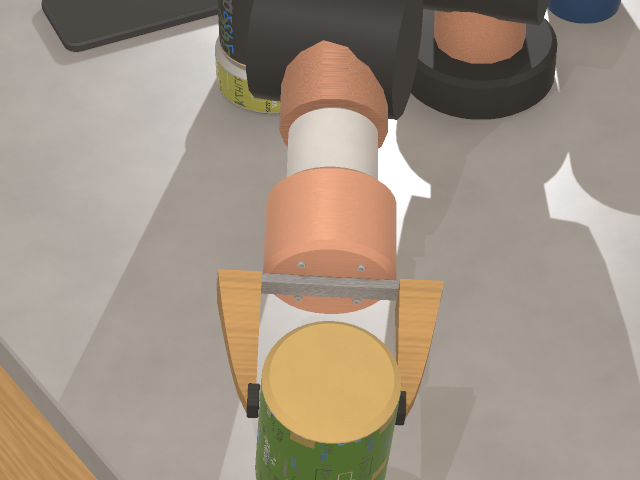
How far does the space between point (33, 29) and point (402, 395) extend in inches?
21.42

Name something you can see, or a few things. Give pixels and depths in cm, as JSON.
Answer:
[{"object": "can", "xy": [327, 405], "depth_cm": 108.8}]

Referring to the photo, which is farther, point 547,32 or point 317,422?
point 547,32

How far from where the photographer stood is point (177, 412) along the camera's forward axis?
1270mm

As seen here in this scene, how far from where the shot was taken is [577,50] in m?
1.535

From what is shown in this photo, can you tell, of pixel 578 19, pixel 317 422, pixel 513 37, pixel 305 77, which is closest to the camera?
pixel 317 422

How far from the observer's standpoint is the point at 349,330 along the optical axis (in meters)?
1.115

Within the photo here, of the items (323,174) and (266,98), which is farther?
(266,98)

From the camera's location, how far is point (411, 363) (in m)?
1.161

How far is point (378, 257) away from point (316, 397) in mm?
118

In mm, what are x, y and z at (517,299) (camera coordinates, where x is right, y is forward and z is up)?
(127, 1340, -38)

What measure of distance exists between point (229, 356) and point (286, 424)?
0.301 feet

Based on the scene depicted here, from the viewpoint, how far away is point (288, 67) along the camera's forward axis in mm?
1263

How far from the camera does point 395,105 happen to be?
1.275 metres

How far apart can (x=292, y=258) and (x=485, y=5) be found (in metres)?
0.326

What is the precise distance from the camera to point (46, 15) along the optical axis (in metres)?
1.568

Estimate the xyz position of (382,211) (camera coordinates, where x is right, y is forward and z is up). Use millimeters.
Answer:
(36, 1194, 16)

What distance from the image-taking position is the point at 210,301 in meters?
1.342
